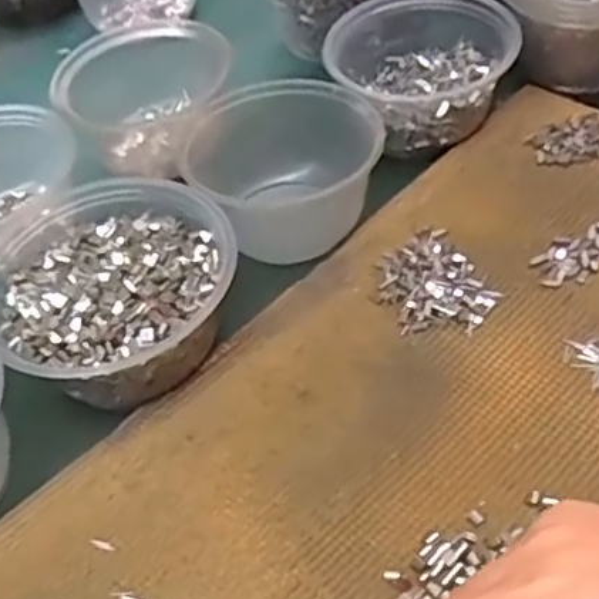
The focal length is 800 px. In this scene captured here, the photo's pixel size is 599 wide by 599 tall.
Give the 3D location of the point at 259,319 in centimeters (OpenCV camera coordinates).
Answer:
(-2.2, 1.2, 44.0)

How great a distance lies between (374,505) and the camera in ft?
1.17

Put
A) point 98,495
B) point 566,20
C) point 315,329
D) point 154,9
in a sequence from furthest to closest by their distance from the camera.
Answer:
point 154,9, point 566,20, point 315,329, point 98,495

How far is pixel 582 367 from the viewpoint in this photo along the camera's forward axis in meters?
0.39

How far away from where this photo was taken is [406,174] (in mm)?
526

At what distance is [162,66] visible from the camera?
2.187 ft

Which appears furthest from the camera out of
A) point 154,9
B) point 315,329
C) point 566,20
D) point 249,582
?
point 154,9

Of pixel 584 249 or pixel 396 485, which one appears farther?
pixel 584 249

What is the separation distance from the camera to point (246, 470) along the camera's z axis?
0.38 m

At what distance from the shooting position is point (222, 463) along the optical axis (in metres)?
0.38

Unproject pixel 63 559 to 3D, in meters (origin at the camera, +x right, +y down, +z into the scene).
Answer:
(-0.110, 0.121, 0.355)

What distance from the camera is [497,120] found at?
0.53m

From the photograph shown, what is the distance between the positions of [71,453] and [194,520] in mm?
96

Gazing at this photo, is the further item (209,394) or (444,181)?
(444,181)

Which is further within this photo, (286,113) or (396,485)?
(286,113)

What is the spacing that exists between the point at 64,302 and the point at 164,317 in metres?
0.05

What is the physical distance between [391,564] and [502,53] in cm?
33.2

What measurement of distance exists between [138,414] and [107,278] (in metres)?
0.07

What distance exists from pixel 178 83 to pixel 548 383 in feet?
1.38

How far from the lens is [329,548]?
0.34 meters

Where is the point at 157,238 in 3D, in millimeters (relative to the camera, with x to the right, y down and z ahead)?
(-76, -31, 430)

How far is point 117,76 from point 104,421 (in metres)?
0.35

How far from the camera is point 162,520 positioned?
363mm
